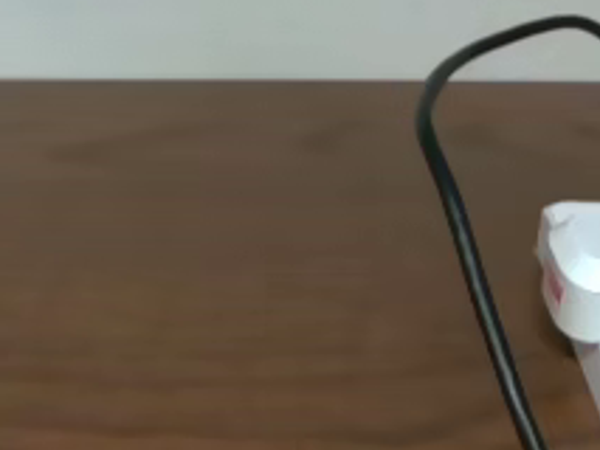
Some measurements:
**Please report the distance between the lens and point 111,130.
A) 77.7 cm B) 109.5 cm C) 39.1 cm D) 55.1 cm**
D)

**How far from the camera would you say point 252,29 is?
A) 40.9 cm B) 60.6 cm C) 89.8 cm D) 27.6 cm**
B)

**Compare the depth of point 83,251 and point 545,428. Which is farther?
A) point 545,428 B) point 83,251**
B)

**camera to point 502,7 distance pls
A) 22.4 cm B) 36.5 cm C) 96.9 cm D) 59.4 cm**
D)

**Checking: how far is point 505,142 from my camera right now?
A) 53.0 cm B) 26.6 cm C) 6.7 cm D) 13.3 cm**
A)

